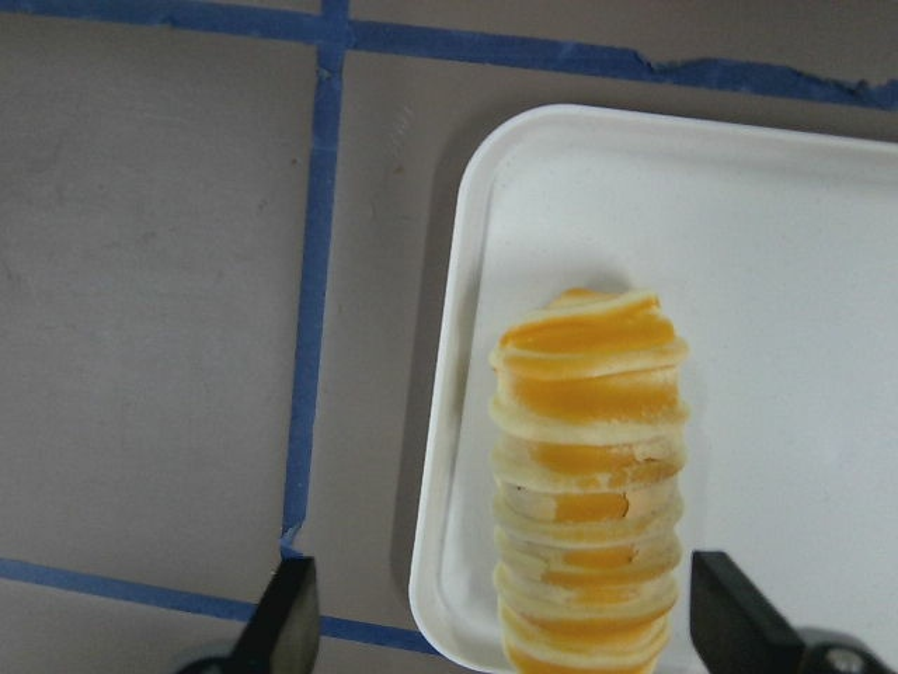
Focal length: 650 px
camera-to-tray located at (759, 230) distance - 22 cm.
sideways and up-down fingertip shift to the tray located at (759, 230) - Right 9 cm; up 9 cm.
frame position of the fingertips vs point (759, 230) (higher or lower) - Lower.
